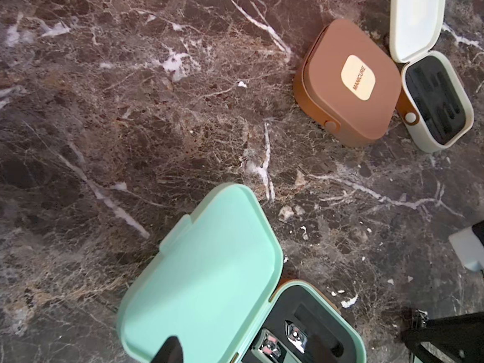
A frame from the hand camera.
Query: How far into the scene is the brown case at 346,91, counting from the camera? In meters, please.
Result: Somewhere near 0.280 meters.
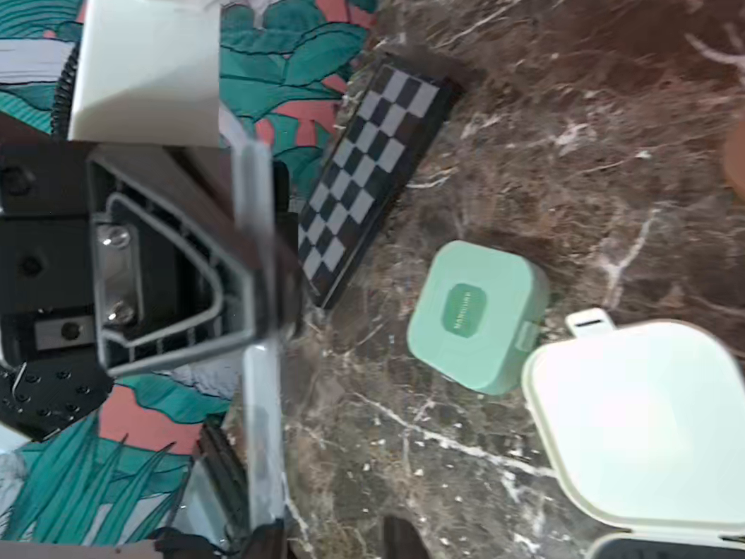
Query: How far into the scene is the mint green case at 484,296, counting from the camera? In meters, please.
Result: Somewhere near 0.385 meters.
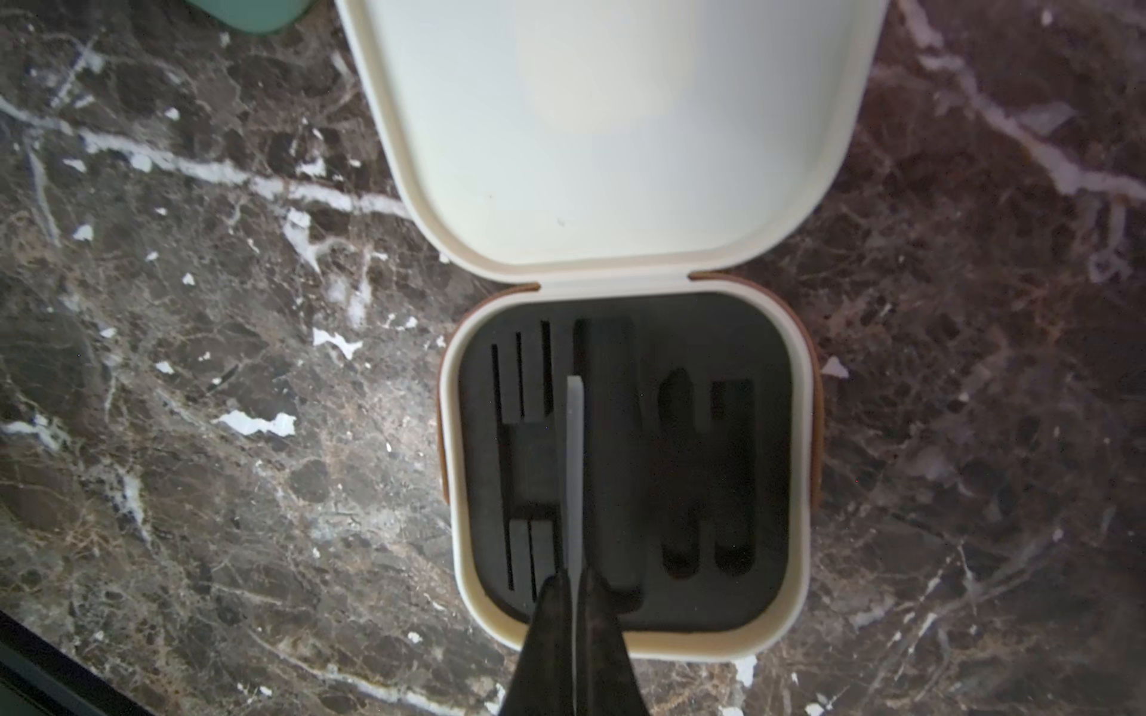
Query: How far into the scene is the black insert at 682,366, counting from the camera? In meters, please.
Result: Somewhere near 0.119 meters.
